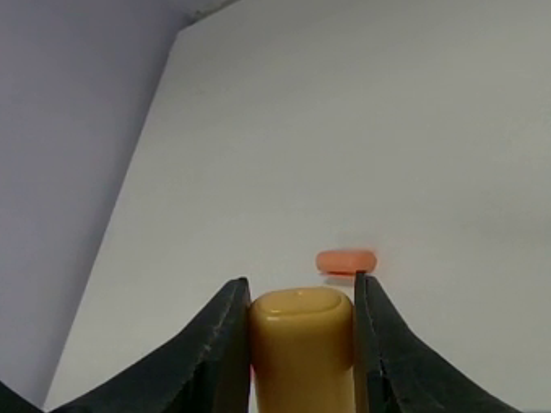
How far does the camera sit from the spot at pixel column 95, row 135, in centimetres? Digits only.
83
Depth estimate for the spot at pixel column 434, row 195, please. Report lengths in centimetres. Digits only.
43
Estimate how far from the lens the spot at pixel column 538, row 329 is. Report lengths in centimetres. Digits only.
33
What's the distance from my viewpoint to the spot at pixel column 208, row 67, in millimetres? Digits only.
780
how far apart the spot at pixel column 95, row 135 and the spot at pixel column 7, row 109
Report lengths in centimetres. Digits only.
11
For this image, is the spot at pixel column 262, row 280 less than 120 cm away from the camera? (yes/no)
yes
